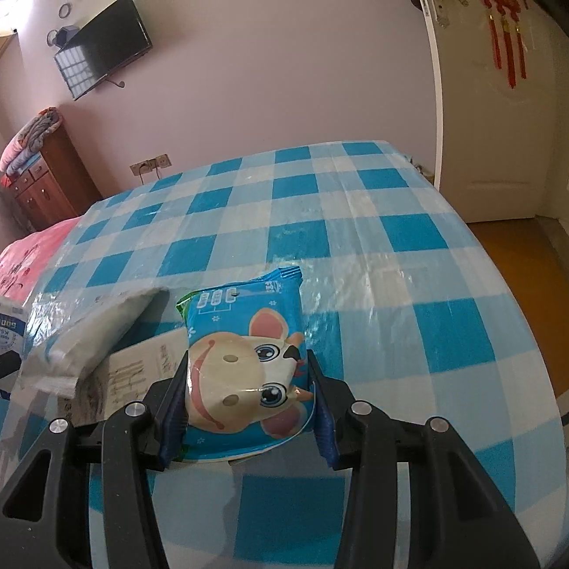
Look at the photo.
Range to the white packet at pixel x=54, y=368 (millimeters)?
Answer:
It's roughly 133 mm from the lens.
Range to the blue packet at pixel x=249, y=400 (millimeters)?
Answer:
It's roughly 85 mm from the lens.
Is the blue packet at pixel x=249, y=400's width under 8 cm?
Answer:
Yes.
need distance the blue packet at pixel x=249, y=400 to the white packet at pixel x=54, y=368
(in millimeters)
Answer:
I get 135 mm.
